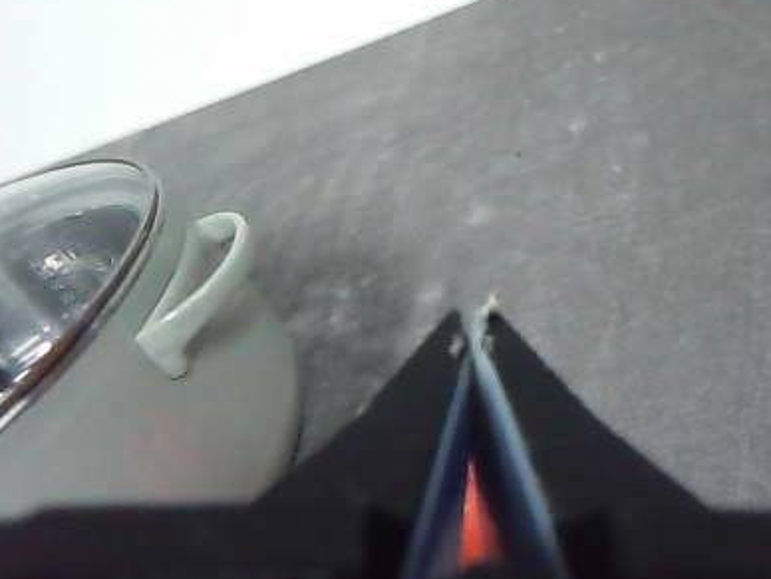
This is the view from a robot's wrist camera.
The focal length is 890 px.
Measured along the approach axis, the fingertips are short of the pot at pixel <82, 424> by 14.4 centimetres.
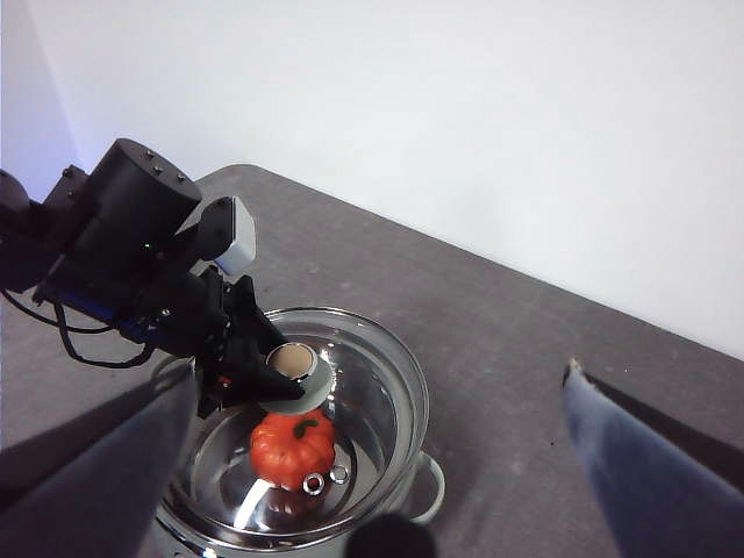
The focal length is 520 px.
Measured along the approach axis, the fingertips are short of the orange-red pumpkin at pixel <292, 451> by 27.8 centimetres.
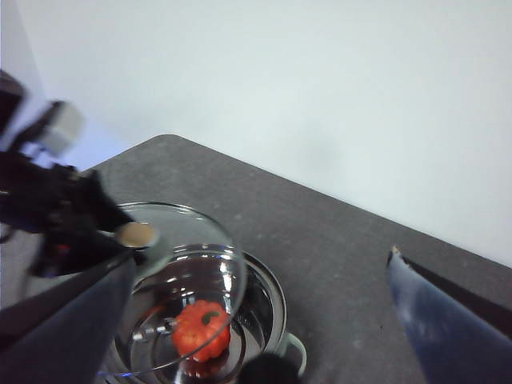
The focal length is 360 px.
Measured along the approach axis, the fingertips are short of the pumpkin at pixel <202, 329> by 27.1 centimetres.
